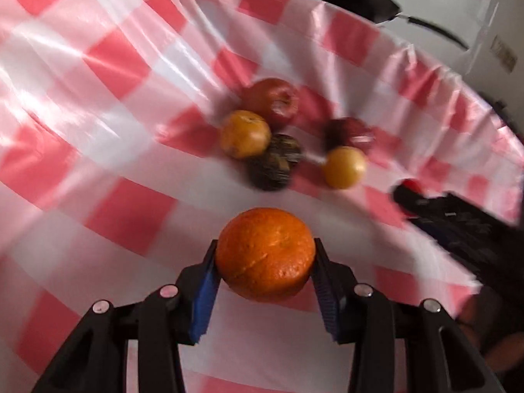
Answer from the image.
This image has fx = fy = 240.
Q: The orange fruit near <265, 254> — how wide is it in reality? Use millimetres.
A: 41
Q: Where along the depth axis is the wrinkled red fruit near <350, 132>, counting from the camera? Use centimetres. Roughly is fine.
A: 26
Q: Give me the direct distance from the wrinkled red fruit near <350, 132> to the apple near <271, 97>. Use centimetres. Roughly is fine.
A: 10
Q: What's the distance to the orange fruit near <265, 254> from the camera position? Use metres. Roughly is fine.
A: 0.09
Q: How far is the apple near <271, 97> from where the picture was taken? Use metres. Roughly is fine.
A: 0.23
